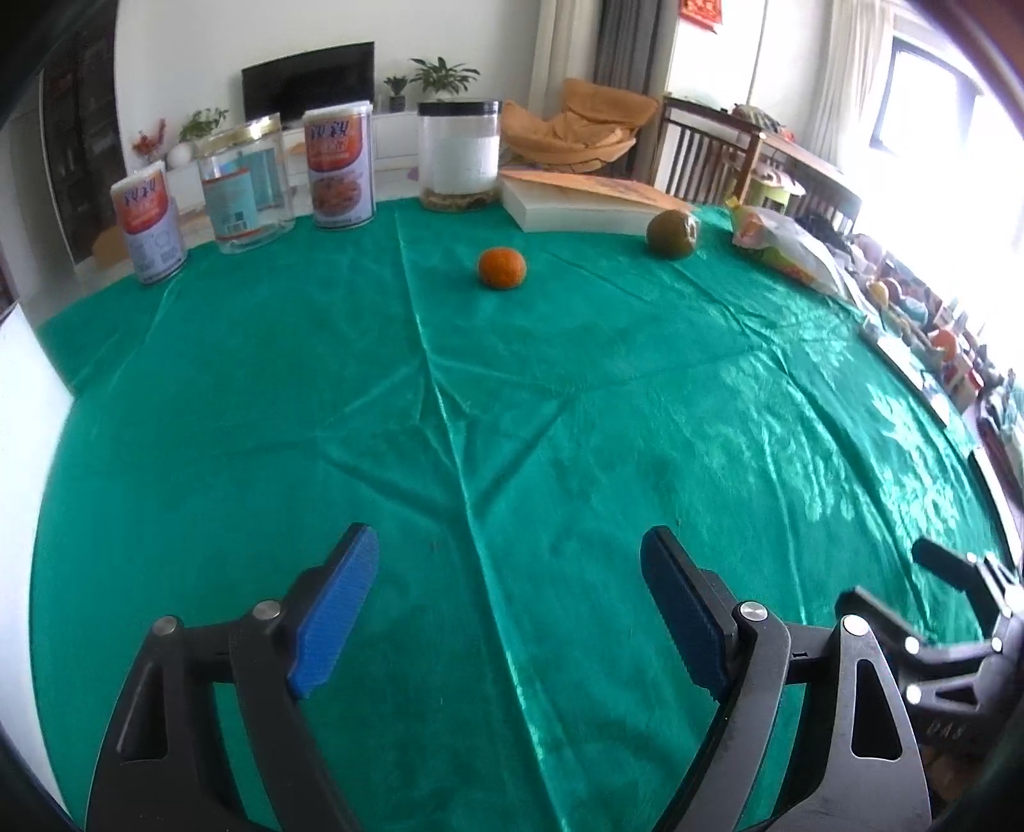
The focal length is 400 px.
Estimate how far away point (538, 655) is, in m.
0.117
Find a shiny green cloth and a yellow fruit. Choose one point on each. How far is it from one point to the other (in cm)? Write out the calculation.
Shiny green cloth: at (264, 400), depth ≈ 17.7 cm
Yellow fruit: at (503, 267), depth ≈ 24.4 cm
Offset in the image plane ≈ 15.2 cm
Depth offset = 24.4 − 17.7 = 6.7 cm
Straight-line distance = √(offset in the image plane² + depth offset²) = √(15.2² + 6.7²) = 16.6 cm
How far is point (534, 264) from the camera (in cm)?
28.2
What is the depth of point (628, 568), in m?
0.140
